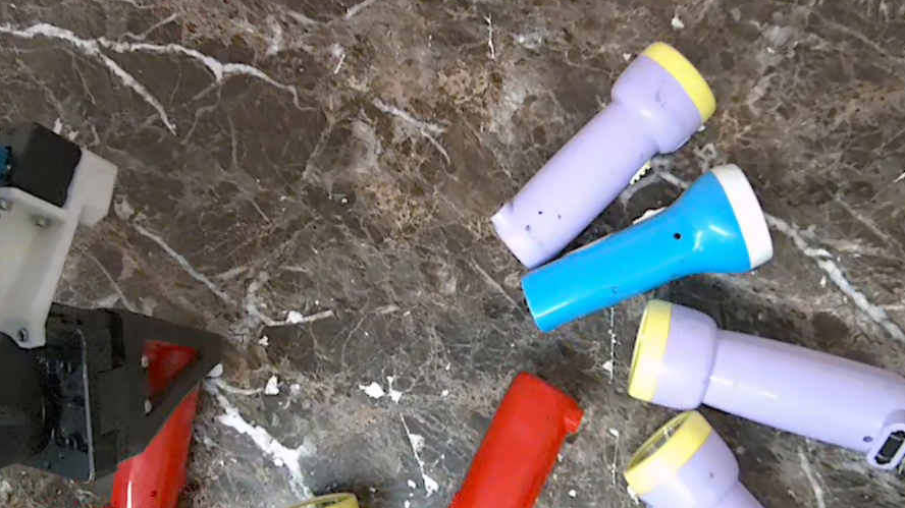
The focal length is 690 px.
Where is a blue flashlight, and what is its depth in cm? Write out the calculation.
Pixel: (712, 232)
Opposite edges: (537, 324), (758, 205)
Apparent span = √((758 - 537)² + (324 - 205)²) = 251 px
Physical span ≈ 11.3 cm
Depth = focal length · physical span / apparent span = 690 · 11.3 / 251 = 31.1 cm
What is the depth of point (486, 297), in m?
0.376
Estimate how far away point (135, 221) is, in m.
0.432
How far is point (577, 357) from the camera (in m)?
0.361
